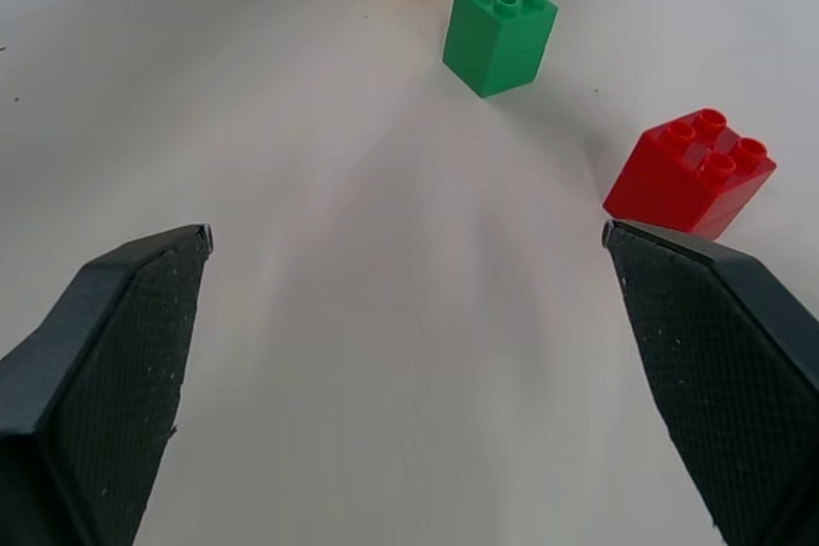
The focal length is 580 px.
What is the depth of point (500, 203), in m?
0.213
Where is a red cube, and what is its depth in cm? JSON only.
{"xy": [688, 175], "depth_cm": 18.0}
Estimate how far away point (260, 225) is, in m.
0.199
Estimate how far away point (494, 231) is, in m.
0.203
